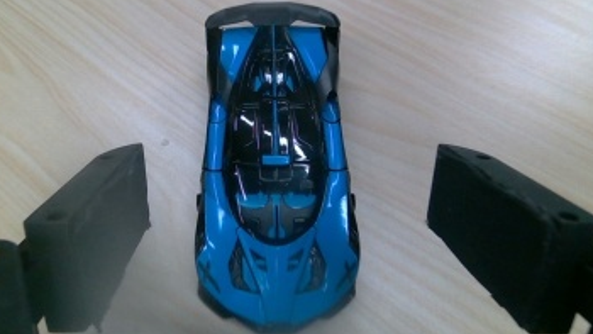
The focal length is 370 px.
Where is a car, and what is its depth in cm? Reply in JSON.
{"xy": [277, 246], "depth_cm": 14.5}
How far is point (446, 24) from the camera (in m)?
0.226
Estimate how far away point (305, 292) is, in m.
0.142
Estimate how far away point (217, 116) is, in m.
0.167
